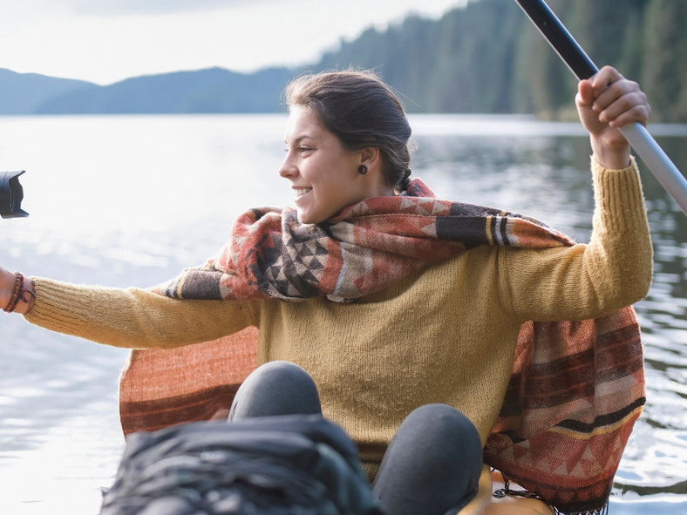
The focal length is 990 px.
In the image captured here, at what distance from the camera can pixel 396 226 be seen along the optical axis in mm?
1985

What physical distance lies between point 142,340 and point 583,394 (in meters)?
0.96

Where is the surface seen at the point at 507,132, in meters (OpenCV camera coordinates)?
(6.36, -4.84, 38.81)

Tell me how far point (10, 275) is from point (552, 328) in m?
1.14

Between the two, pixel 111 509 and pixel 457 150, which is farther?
pixel 457 150

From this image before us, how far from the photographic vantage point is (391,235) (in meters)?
1.97

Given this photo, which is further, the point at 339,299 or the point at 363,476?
the point at 339,299

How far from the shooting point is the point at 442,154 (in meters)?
23.6

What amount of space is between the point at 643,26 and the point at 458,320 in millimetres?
55949

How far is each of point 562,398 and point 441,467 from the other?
613 millimetres

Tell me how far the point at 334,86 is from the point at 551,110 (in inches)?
2292

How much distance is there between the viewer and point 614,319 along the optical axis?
2.09 meters

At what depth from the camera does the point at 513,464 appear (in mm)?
2189

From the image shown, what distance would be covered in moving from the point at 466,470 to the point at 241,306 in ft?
2.38

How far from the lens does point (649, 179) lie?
15775 mm

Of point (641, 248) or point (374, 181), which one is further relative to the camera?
point (374, 181)

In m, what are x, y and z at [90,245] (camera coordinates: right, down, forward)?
(-2.29, -0.11, 8.85)

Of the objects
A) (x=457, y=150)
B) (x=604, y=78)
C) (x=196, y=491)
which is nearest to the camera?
(x=196, y=491)

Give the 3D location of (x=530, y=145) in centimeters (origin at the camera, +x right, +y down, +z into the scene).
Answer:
(514, -308, 2761)

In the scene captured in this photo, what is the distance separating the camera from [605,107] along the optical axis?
5.83ft

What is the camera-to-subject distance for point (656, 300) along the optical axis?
6294 millimetres

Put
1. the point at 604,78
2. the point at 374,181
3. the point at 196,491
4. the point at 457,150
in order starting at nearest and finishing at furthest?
the point at 196,491
the point at 604,78
the point at 374,181
the point at 457,150

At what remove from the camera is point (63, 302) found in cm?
206
